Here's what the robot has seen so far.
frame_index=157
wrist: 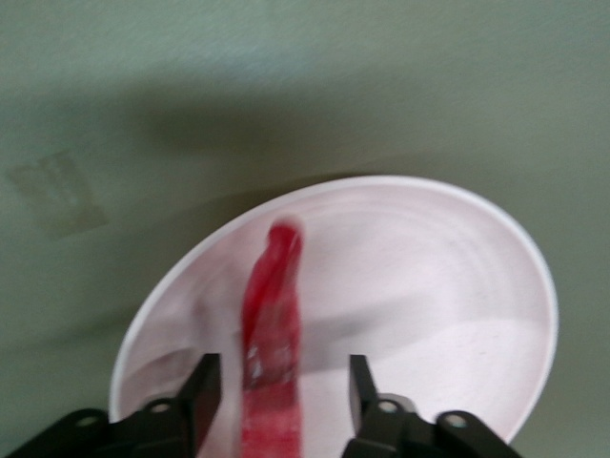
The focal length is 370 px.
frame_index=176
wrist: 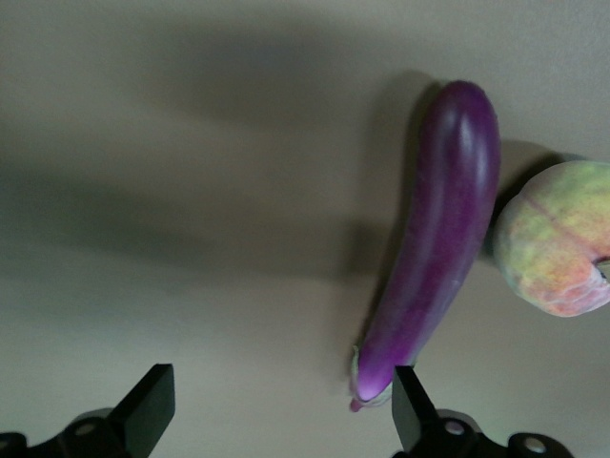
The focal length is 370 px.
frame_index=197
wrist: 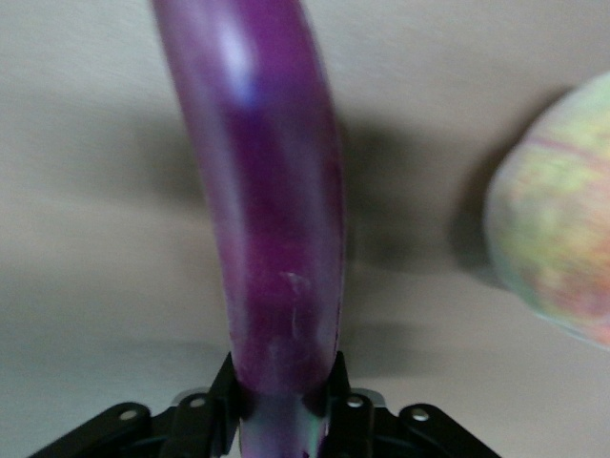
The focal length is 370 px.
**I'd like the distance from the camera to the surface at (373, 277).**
Roughly 14.9 cm.

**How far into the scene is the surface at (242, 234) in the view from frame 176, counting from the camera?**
Roughly 20.5 cm.

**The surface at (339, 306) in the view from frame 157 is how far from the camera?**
Roughly 17.2 cm.

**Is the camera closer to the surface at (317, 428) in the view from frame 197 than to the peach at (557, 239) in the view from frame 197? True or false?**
False.

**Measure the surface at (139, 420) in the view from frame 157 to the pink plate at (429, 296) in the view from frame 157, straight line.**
Roughly 13.2 cm.

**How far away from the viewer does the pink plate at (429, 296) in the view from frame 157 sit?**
Roughly 17.9 cm.

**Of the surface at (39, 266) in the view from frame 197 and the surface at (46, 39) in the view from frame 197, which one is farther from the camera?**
The surface at (39, 266) in the view from frame 197.

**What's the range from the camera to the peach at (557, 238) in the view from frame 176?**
Roughly 17.2 cm.

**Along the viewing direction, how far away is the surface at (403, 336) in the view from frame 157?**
Roughly 18.5 cm.

